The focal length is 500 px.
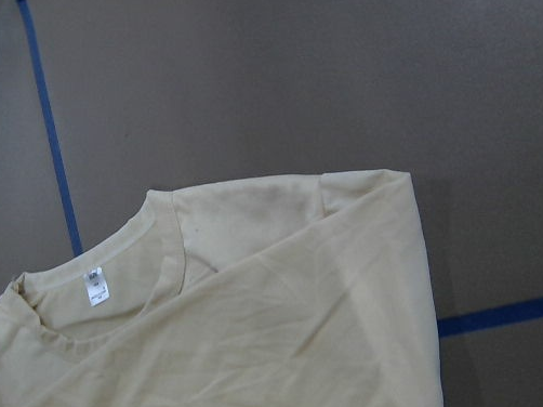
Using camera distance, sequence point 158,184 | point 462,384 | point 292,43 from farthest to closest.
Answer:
point 158,184 > point 292,43 > point 462,384

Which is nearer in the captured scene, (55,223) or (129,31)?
(129,31)

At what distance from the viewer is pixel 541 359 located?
26.0 centimetres

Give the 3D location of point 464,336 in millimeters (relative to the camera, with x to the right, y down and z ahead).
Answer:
(106, 73, 276)

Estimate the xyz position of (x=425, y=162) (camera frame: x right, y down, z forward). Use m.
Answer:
(0.088, -0.023, 0.288)

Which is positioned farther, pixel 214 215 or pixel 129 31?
pixel 129 31

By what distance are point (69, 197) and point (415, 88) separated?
280 millimetres

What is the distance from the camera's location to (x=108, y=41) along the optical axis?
0.392 m

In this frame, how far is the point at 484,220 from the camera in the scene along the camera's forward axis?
27.4 centimetres

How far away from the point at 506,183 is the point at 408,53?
0.092 meters

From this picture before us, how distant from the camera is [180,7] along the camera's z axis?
364 mm

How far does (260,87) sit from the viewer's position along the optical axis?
333 millimetres

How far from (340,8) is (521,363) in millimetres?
228

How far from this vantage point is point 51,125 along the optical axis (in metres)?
0.417

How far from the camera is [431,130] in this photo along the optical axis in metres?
0.287

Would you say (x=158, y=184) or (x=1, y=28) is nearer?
(x=158, y=184)

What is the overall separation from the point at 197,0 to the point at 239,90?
0.077 m

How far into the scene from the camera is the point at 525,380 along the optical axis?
262 mm

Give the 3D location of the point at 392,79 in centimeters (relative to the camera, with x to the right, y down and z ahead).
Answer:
(7.1, -7.3, 29.7)

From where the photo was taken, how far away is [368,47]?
0.303 m

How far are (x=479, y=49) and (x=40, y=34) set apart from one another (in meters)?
0.350

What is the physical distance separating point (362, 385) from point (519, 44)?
0.681 feet

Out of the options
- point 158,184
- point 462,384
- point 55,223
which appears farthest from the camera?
point 55,223
